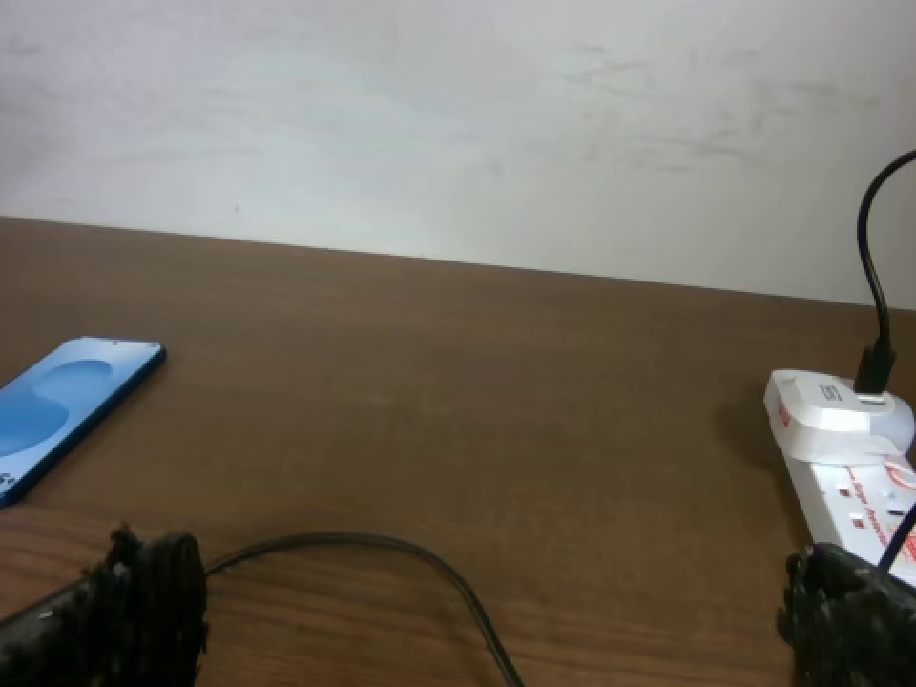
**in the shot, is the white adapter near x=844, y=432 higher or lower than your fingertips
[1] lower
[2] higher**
[2]

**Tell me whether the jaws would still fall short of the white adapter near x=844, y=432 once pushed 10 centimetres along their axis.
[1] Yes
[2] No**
[1]

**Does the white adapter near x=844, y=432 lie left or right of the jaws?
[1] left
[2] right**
[2]

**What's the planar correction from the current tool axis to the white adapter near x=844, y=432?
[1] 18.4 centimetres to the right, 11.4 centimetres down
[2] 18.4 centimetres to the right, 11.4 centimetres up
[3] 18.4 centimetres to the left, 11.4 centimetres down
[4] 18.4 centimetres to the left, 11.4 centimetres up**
[1]

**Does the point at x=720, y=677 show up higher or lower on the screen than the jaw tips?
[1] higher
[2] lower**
[2]

